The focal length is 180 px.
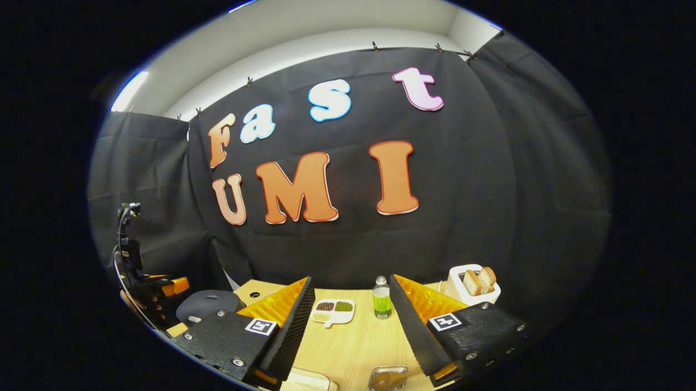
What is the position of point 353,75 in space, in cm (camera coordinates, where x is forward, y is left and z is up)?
(67.2, -2.6, 66.0)

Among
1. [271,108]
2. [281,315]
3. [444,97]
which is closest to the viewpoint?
[281,315]

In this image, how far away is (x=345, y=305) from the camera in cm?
56.7

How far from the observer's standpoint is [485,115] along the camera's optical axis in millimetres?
581

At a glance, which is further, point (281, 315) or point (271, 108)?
point (271, 108)

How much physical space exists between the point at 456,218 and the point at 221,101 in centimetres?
145.6

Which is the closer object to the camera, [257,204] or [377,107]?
[377,107]

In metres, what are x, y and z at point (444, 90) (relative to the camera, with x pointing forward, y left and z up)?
(0.615, -0.461, 0.573)

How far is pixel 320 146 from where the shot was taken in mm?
706

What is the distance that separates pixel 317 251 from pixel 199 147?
99.1 cm

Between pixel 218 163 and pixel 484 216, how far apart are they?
4.399 feet

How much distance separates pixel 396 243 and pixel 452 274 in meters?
0.282

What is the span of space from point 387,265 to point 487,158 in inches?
27.45

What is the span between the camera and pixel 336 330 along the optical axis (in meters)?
0.429

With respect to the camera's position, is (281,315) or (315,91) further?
(315,91)

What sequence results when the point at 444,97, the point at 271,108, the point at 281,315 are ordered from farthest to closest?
1. the point at 271,108
2. the point at 444,97
3. the point at 281,315

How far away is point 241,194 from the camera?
0.771 metres

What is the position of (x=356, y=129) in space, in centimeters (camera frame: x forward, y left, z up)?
(68.5, -3.5, 30.5)

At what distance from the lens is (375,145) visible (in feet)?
2.213

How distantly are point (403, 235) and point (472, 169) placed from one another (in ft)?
1.419

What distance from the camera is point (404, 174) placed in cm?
66.5

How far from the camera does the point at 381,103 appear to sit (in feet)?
2.172

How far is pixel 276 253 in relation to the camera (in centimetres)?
78.5
